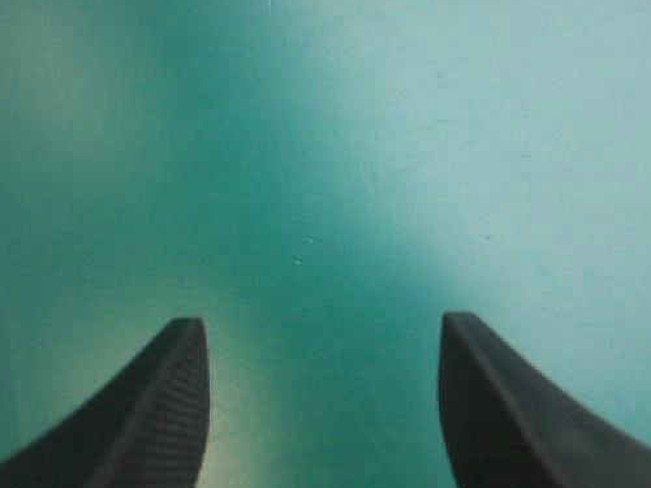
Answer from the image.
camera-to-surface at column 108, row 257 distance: 350 millimeters
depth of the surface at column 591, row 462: 73 millimeters
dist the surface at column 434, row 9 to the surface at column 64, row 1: 209 millimeters
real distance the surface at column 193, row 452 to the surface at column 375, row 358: 224 millimeters
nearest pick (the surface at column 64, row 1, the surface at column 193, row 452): the surface at column 193, row 452
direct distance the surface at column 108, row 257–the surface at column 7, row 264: 58 millimeters
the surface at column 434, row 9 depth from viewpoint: 334 millimeters
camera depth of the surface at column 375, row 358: 329 millimeters
